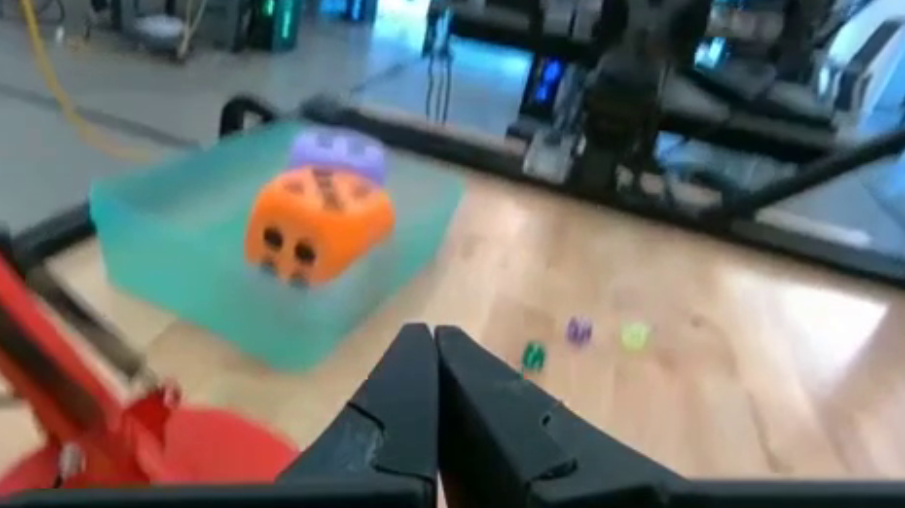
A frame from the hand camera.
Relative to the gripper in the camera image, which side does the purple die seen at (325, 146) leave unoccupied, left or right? right
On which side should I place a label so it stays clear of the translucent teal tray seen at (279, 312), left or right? right
